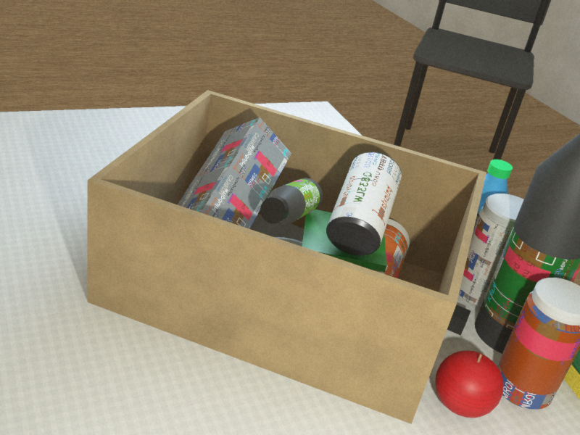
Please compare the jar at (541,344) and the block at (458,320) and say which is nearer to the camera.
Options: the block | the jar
the jar
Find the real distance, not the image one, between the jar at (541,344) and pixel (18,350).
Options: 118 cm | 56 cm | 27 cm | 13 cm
56 cm
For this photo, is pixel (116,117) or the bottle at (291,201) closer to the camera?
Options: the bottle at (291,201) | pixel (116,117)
the bottle at (291,201)
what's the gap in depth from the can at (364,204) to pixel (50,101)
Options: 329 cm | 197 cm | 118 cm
197 cm
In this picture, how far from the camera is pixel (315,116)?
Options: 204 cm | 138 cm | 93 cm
138 cm
